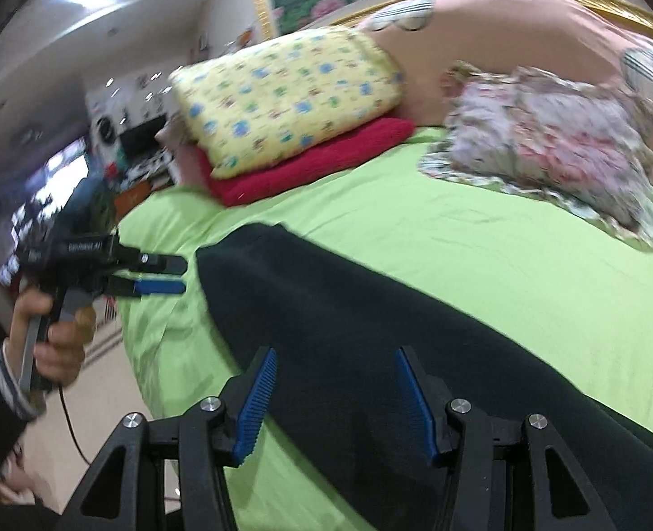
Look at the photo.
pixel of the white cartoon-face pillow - No white cartoon-face pillow visible.
the flowery pillow seen at (x=549, y=145)–the surface at (x=550, y=357) distance - 335 millimetres.
the big bed seen at (x=428, y=253) depth value - 292 millimetres.
farther from lens, the yellow pillow seen at (x=288, y=100) or the surface at (x=104, y=291) - The yellow pillow seen at (x=288, y=100).
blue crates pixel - Not in view.
folded red blanket (x, y) - (x=319, y=163)
depth of the surface at (x=279, y=281) - 255 millimetres.
